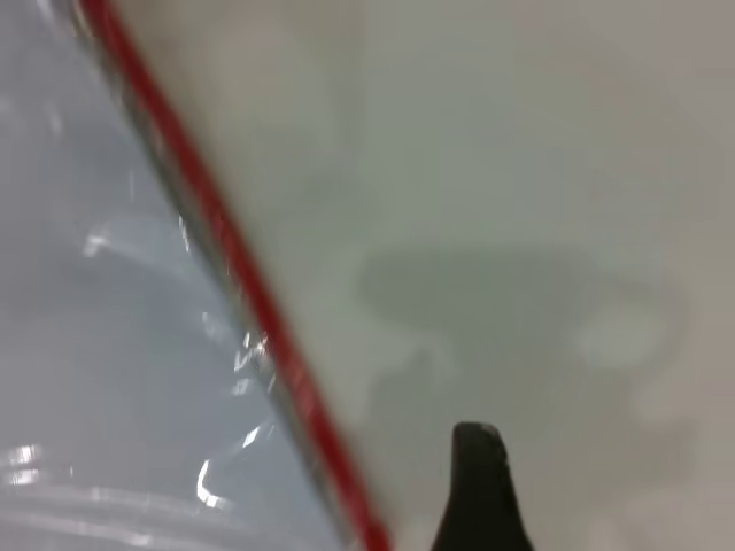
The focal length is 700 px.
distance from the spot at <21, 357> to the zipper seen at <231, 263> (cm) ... 8.8
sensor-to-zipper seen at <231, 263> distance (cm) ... 27.6
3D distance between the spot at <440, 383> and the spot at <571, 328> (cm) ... 5.8
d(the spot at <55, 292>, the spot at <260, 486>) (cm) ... 11.0
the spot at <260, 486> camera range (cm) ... 27.9
